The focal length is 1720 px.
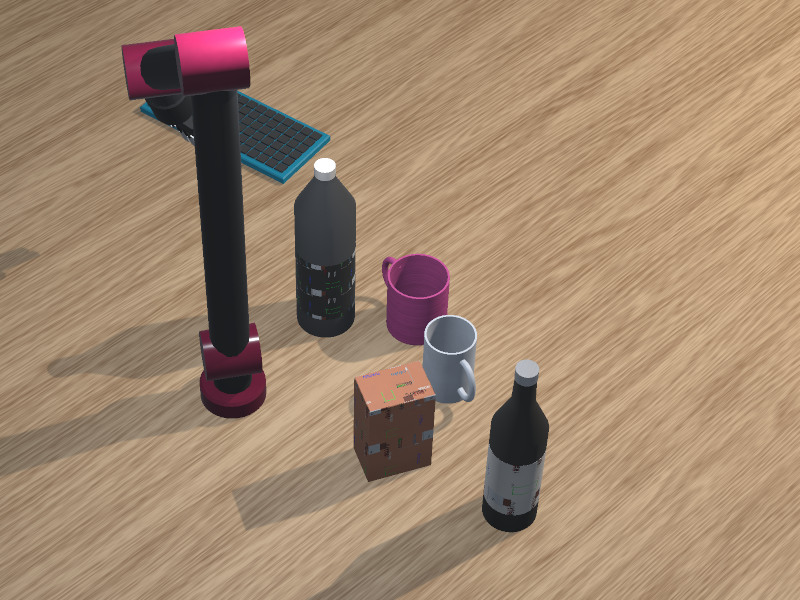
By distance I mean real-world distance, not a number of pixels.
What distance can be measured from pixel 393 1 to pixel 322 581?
1.248 m

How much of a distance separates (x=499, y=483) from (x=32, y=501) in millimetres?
642

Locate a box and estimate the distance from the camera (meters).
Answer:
(393,420), 2.315 meters

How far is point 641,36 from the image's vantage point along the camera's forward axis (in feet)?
10.108

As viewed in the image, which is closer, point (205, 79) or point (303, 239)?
point (205, 79)

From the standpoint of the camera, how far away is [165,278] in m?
2.650

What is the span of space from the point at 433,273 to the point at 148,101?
1.680 ft

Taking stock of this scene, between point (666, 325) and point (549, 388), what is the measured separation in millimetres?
225

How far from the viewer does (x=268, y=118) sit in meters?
2.880

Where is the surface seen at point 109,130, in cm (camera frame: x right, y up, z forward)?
(-48.5, 28.3, 287.4)

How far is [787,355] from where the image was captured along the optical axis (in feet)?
8.461

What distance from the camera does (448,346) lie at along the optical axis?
2.514m

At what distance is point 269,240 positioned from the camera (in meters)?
2.711

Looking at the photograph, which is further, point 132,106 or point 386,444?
point 132,106

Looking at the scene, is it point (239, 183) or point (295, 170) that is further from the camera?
point (295, 170)

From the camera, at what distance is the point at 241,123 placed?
287.0cm

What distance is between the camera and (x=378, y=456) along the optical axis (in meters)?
2.363

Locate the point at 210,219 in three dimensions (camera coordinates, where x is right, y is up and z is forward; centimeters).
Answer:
(-24.1, 10.2, 218.8)
